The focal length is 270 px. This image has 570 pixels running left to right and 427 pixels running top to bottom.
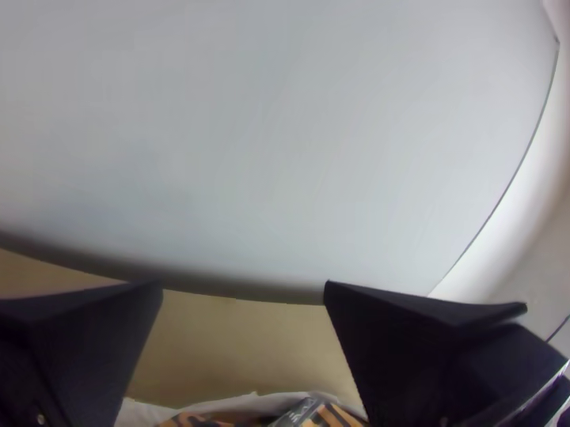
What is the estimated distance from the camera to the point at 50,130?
1.128ft

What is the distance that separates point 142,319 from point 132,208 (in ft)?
1.565

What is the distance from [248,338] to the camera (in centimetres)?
47.2

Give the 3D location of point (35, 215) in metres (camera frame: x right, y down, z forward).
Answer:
(-0.547, 0.001, 0.417)

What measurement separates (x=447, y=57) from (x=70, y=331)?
2.349 feet

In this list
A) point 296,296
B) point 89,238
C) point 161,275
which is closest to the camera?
point 89,238

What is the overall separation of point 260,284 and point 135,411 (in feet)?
1.567

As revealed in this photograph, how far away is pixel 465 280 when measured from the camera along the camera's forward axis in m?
1.104

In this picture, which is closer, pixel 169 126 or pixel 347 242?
pixel 169 126

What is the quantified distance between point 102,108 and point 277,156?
332 millimetres

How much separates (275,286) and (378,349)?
676 millimetres

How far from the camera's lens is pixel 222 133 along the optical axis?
453 millimetres

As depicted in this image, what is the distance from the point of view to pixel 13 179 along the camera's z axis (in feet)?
1.172

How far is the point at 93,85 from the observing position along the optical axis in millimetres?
334

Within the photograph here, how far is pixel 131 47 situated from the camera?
0.325 m

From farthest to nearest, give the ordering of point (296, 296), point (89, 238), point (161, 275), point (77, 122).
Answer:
point (296, 296), point (161, 275), point (89, 238), point (77, 122)

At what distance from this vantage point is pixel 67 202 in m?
0.430

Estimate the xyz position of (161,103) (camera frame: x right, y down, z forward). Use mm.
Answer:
(-200, -185, 394)

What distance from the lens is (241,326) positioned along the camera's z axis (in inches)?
19.23

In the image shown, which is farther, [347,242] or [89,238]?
[347,242]

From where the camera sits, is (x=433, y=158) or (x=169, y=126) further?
(x=433, y=158)

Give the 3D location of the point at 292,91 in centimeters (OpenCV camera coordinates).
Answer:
(1.9, -21.2, 44.3)

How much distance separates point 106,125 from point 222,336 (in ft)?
1.424
